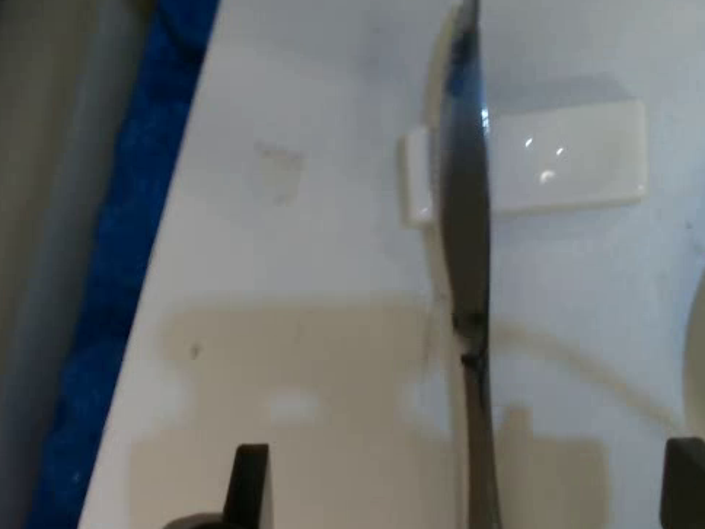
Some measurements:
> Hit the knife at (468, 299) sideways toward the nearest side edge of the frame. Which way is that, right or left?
right
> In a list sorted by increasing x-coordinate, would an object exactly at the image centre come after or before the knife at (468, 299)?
before
